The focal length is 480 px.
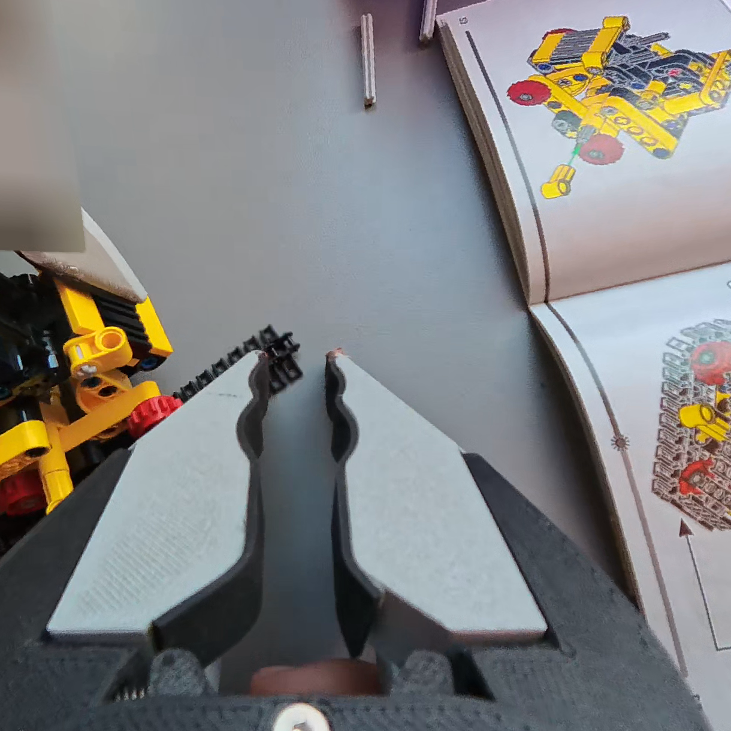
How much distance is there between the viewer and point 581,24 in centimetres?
18.1

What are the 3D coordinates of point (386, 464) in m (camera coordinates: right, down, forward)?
(0.003, 0.020, 0.092)

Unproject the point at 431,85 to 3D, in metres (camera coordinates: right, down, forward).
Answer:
(0.021, -0.100, 0.190)

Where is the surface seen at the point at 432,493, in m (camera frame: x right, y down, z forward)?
(0.011, 0.023, 0.087)

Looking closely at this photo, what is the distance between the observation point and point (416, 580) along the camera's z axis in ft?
0.228

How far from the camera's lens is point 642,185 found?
0.154 m

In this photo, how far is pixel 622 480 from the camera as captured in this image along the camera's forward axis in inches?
5.00

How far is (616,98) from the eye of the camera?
0.541 ft

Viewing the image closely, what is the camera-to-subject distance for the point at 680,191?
15.3cm

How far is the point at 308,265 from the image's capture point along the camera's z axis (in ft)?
0.556

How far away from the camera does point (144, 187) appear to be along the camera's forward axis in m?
0.186

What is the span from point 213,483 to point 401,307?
0.096 metres

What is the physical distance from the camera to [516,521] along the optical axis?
83mm
